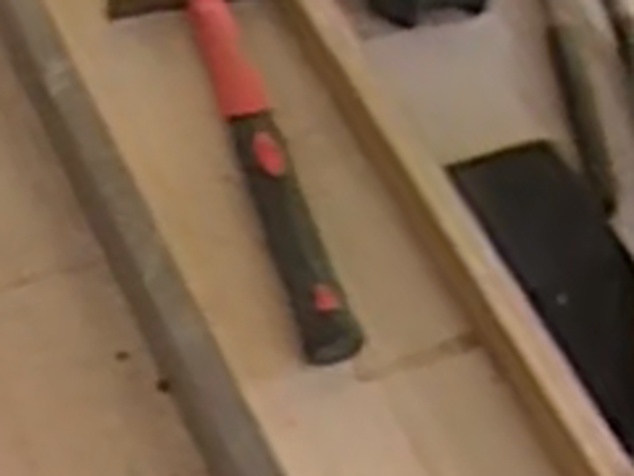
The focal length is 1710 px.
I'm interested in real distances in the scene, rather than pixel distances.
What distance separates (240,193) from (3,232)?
0.11 metres

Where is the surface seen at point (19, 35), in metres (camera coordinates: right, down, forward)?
(-0.146, -0.100, 0.835)

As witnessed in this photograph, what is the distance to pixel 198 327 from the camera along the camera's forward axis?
73.8 centimetres

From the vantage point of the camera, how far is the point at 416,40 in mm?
913

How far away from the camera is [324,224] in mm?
795

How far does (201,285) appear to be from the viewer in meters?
0.76

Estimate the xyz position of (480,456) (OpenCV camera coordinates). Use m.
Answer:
(0.070, 0.094, 0.737)

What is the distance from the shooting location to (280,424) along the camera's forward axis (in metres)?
0.71

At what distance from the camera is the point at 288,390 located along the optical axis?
2.400 feet

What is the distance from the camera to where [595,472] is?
28.00 inches

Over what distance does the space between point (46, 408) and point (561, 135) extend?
12.05 inches

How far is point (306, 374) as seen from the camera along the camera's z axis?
741 millimetres

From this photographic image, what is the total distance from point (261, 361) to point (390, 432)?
0.06m

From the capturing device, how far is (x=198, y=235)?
781mm

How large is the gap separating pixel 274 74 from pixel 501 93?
4.83 inches

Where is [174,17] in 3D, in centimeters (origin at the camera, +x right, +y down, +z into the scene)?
(-7.2, -11.2, 86.5)
